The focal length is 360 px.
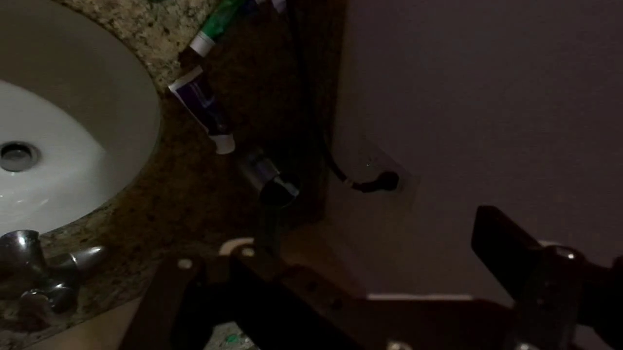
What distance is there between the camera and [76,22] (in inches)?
15.62

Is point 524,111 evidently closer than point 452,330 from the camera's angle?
No

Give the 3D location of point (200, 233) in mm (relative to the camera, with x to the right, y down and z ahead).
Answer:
(-206, 106, 662)

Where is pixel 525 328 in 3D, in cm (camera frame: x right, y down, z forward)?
(4.5, 3.2, 7.5)

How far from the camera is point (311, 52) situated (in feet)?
1.873

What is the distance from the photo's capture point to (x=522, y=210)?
37.3cm

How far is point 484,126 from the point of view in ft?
1.265

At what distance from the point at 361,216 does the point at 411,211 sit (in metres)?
0.126

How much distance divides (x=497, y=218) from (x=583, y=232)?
0.853ft

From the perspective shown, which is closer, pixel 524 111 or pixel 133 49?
pixel 524 111

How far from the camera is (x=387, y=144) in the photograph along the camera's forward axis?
52.5cm

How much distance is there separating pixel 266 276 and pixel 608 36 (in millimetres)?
331

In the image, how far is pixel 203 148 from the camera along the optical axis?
57.0cm

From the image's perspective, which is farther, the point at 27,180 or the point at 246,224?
the point at 246,224

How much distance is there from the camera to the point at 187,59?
1.572 feet

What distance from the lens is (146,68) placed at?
0.463 meters

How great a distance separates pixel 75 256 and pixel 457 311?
2.001 feet

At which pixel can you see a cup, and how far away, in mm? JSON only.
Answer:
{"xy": [270, 179], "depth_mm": 576}
